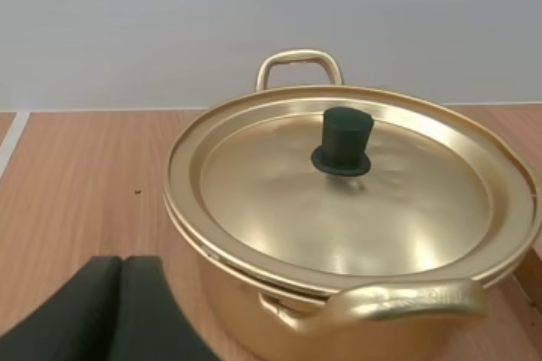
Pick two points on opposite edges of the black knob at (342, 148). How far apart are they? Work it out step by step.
Real size ≈ 3.1 cm
Edge pixels: (340, 175), (345, 108)
Apparent size = √((345 − 340)² + (175 − 108)²) = 67 px
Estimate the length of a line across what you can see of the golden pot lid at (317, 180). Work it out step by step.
Real size ≈ 16.8 cm
Edge pixels: (190, 123), (514, 268)
Apparent size = √((514 − 190)² + (268 − 123)²) = 355 px
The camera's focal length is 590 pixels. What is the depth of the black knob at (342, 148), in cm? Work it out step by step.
Depth = focal length × real size ÷ apparent size = 590 × 3.1 ÷ 67 = 27.3 cm
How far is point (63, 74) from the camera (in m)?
0.476
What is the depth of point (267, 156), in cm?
28.6
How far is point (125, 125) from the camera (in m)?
0.471
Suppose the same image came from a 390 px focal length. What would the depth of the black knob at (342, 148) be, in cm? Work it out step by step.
Depth = focal length × real size ÷ apparent size = 390 × 3.1 ÷ 67 = 18.0 cm
